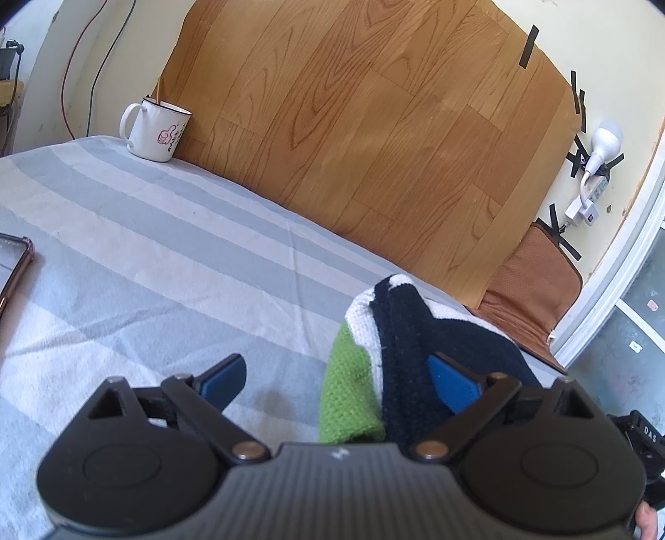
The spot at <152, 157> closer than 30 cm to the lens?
No

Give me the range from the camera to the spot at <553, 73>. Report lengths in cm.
About 40.5 cm

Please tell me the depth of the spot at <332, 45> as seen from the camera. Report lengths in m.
About 0.372 m

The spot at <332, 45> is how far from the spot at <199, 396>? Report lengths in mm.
About 497 mm

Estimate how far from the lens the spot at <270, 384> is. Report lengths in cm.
About 17.5 cm

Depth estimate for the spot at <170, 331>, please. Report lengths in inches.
About 6.4 in

